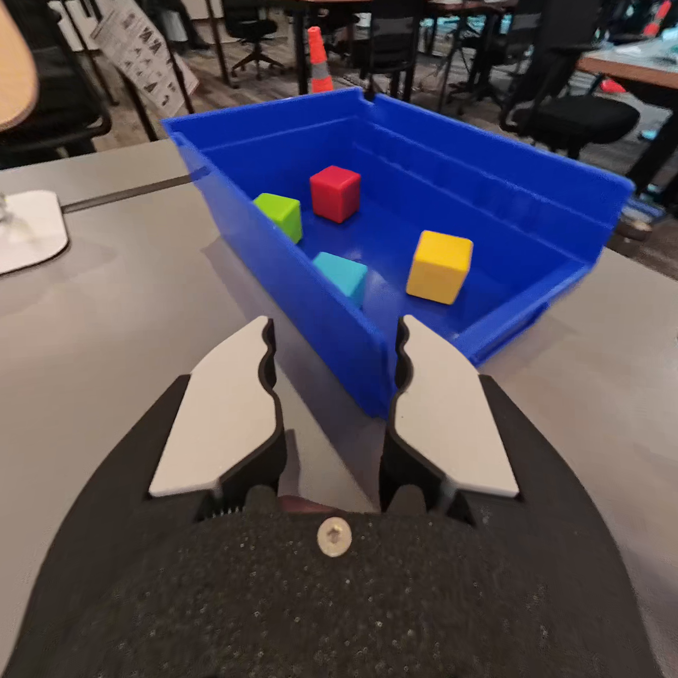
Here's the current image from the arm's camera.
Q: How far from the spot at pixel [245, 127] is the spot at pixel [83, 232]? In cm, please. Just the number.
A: 21.6
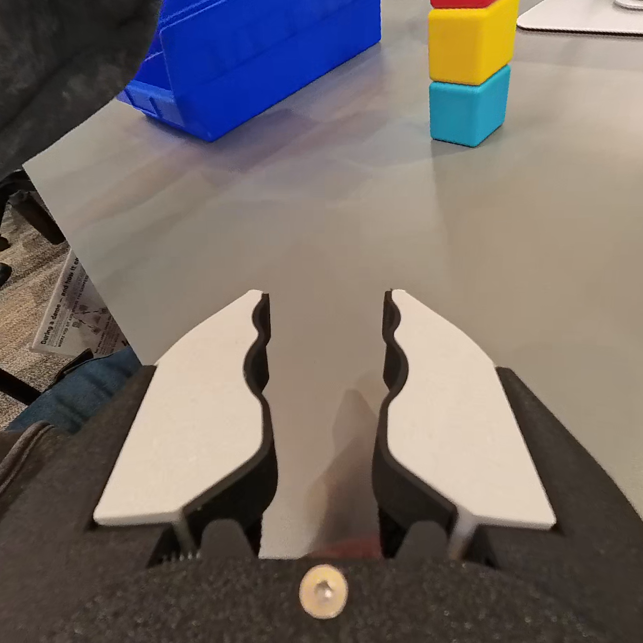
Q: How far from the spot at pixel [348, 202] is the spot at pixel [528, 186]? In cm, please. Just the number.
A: 12.0
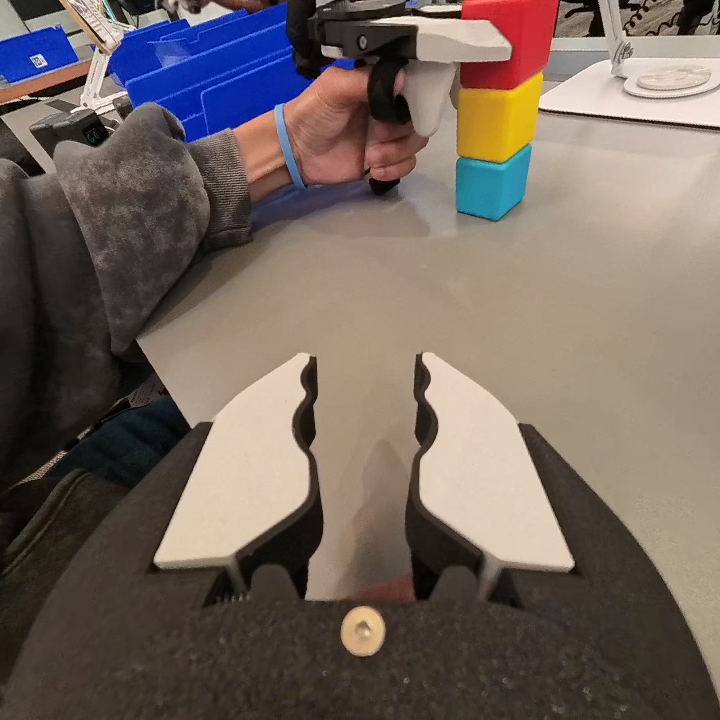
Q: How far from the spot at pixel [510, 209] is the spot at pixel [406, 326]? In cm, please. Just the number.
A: 15.0
